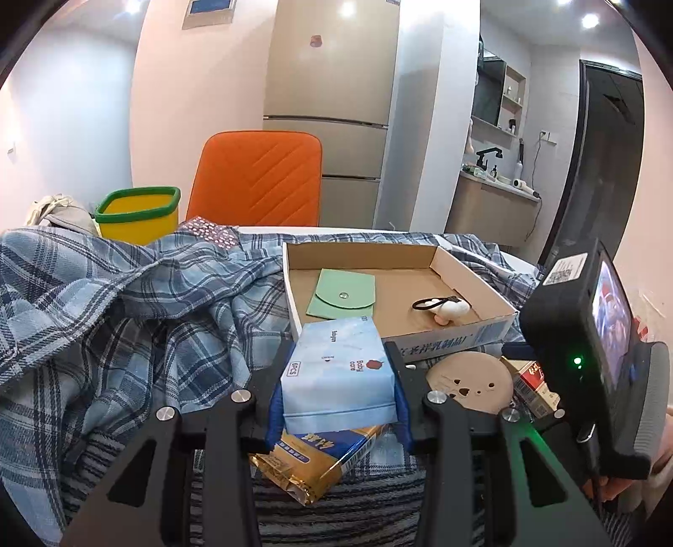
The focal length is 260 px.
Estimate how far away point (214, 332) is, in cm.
22.4
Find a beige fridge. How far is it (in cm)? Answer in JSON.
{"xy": [330, 71], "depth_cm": 77.5}
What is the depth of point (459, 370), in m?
0.196
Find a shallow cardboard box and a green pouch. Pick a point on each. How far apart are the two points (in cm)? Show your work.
Shallow cardboard box: at (410, 274), depth ≈ 37.4 cm
Green pouch: at (342, 295), depth ≈ 29.7 cm
Gap across the image ≈ 10.7 cm
Depth gap = 37.4 - 29.7 = 7.7 cm
Straight-line distance = sqrt(gap across the image^2 + depth gap^2) = sqrt(10.7^2 + 7.7^2) = 13.2 cm
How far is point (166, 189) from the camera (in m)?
0.340
